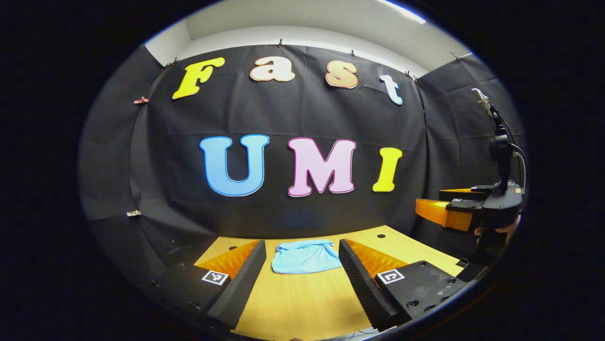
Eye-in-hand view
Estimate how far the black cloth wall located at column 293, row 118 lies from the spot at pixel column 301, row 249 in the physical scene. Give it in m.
0.735 m
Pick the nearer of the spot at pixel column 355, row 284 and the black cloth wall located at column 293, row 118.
The spot at pixel column 355, row 284
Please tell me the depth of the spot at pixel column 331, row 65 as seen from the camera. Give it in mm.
673 mm
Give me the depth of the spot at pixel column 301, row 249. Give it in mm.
695 mm
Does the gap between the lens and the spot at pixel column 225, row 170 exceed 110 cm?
No
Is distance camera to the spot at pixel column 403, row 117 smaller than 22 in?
No
